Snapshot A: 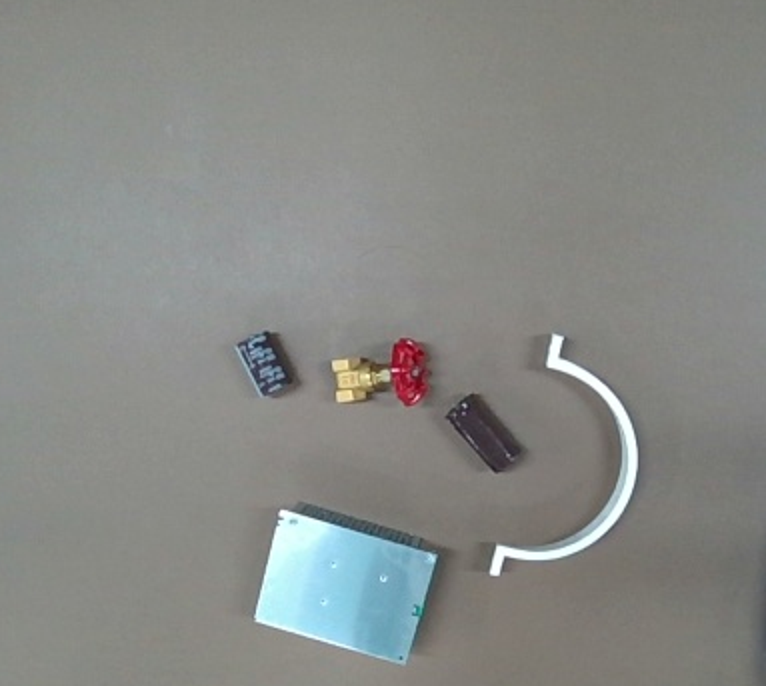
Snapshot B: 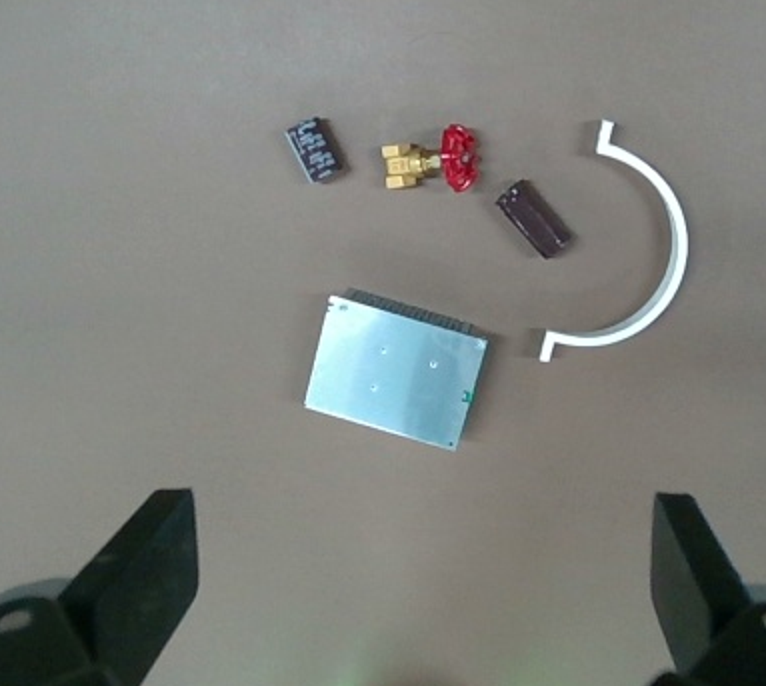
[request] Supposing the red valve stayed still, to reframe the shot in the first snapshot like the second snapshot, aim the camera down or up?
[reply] down
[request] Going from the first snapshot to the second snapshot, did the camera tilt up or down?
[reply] down
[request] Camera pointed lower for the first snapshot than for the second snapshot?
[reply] no
